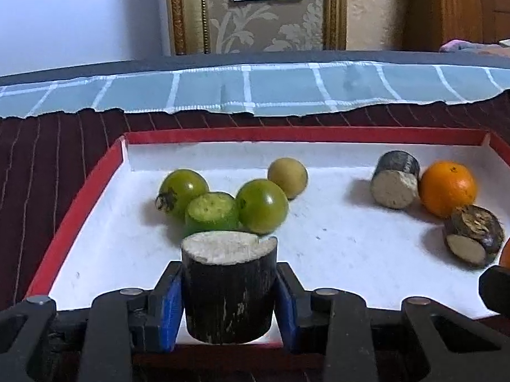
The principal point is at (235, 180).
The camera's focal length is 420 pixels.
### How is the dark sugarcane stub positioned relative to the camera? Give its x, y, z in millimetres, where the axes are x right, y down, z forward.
(0, 36, 126)

